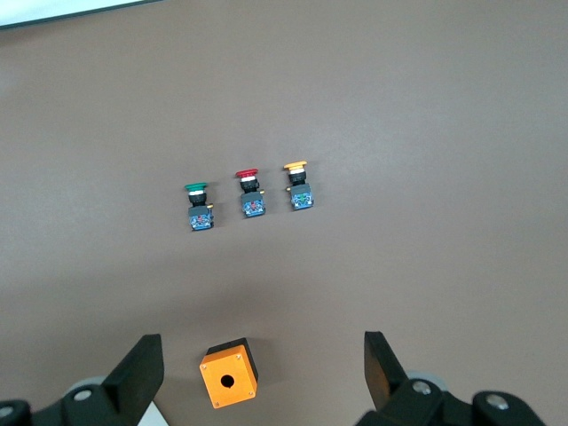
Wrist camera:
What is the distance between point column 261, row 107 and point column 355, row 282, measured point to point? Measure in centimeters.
approx 34.4 cm
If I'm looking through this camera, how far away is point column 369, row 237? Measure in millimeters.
The camera is 597 mm from point column 369, row 237.
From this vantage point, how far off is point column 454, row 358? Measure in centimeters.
Roughly 60.8 cm from the viewpoint.
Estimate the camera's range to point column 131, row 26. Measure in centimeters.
58.0 cm or so.
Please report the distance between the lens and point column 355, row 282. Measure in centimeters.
Roughly 60.3 cm.
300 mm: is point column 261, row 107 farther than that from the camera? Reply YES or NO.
YES
